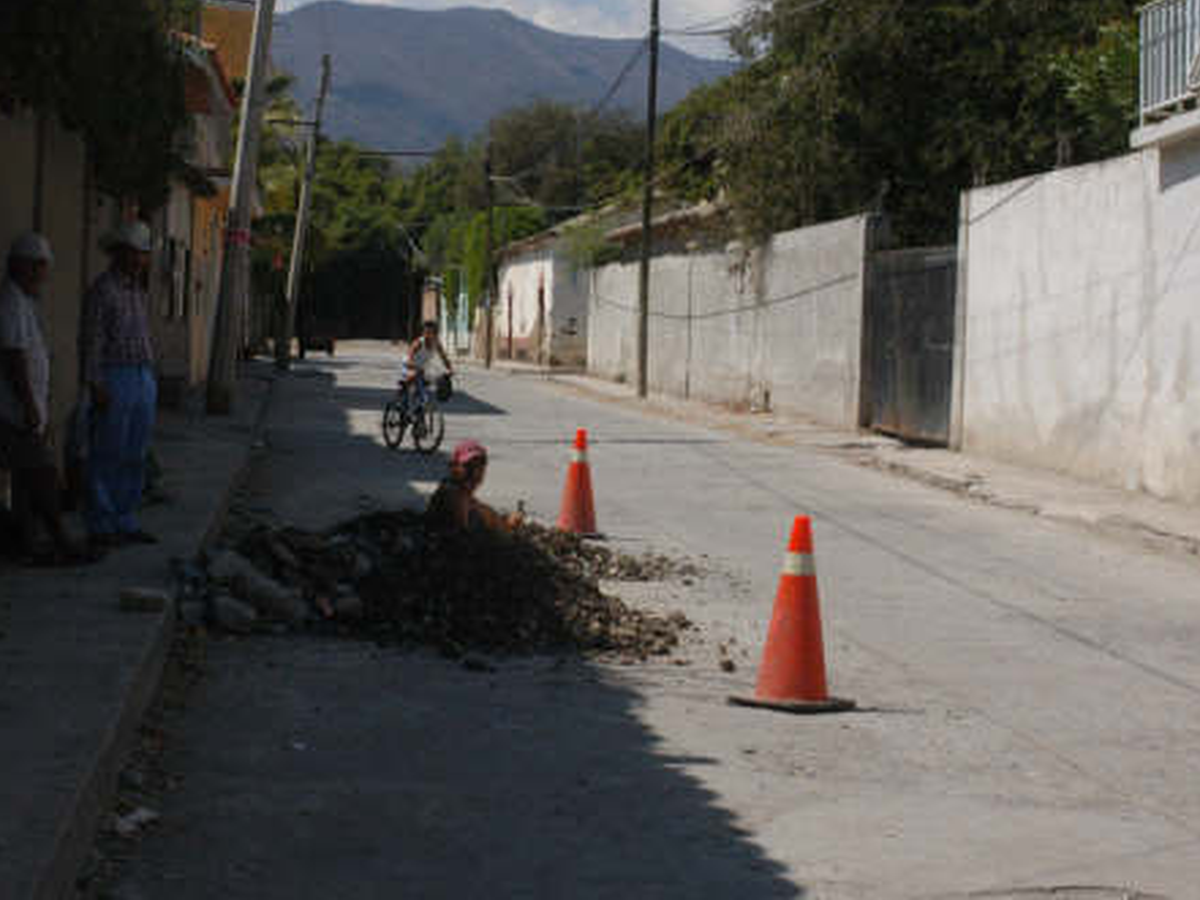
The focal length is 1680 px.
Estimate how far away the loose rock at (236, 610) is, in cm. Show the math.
Opposite edges: (208, 607), (259, 620)
Real size ≈ 25.0 cm
Apparent size = √((259 − 208)² + (620 − 607)²) = 53 px
Distance from the camera = focal length × real size / apparent size = 1680 × 25.0 / 53 = 792.5 cm
